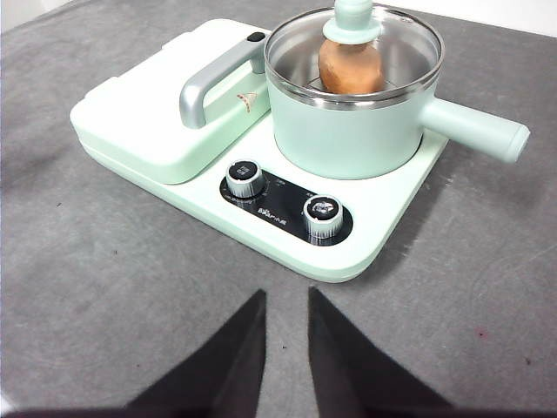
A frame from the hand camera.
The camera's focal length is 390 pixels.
Q: Along the viewing direction, how far away is the steamer at pixel (348, 131)?
A: 32.6 centimetres.
Q: Along the viewing direction, how far away is the lid at pixel (352, 36)?
A: 32.6 centimetres.
Q: Along the viewing direction, how far away is the golden-brown potato at pixel (352, 69)?
A: 34.9 centimetres.
Q: Along the viewing direction, how far away is point (532, 387)?
A: 29.6 centimetres.
